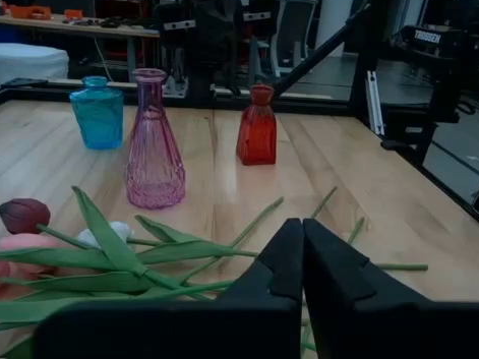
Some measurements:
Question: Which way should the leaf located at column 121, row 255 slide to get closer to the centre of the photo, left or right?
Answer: right

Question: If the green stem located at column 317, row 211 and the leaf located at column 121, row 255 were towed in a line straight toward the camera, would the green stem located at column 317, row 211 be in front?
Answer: no

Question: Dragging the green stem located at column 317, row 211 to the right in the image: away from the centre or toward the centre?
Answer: away from the centre

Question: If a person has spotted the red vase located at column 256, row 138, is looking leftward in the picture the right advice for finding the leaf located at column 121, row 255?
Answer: yes

